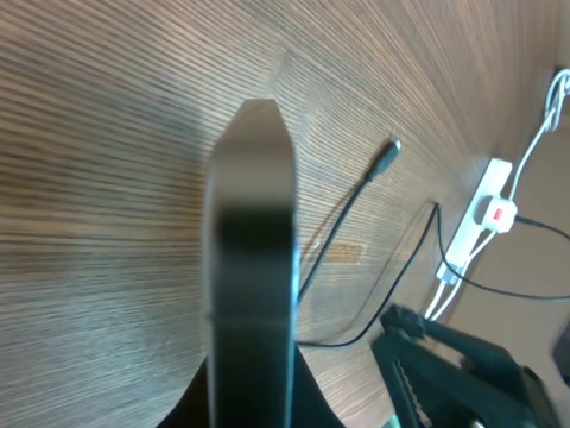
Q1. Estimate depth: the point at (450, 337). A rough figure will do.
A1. 25 cm.

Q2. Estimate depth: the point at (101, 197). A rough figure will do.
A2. 13 cm.

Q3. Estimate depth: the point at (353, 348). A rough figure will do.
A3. 43 cm.

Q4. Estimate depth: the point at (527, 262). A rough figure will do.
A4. 91 cm.

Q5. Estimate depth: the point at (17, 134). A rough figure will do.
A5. 10 cm.

